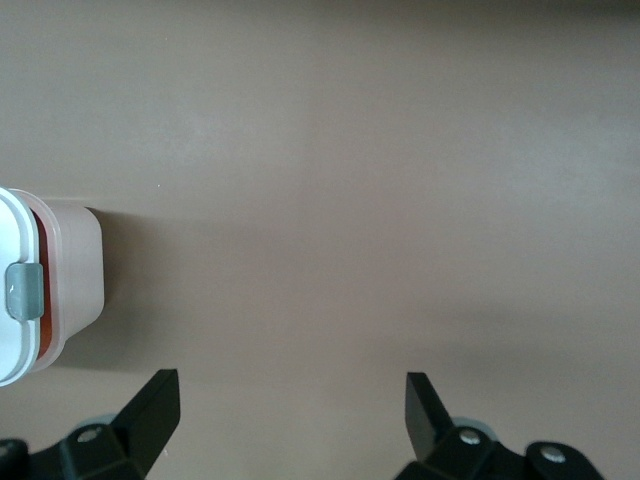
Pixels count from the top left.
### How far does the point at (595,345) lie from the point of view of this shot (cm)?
59.9 centimetres

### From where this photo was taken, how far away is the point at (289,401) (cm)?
63.3 centimetres

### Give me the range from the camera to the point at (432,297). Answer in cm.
60.2 centimetres

